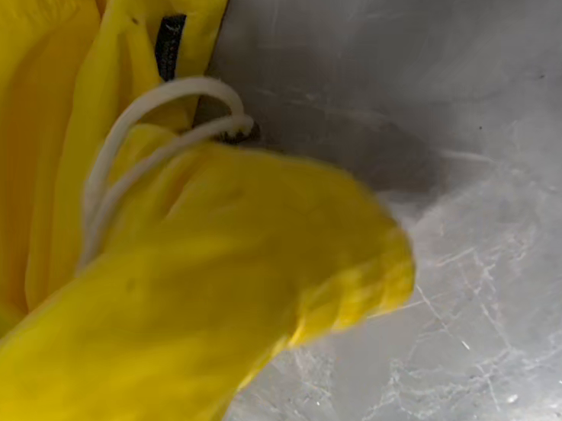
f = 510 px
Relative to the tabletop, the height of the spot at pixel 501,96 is 0.0 centimetres.
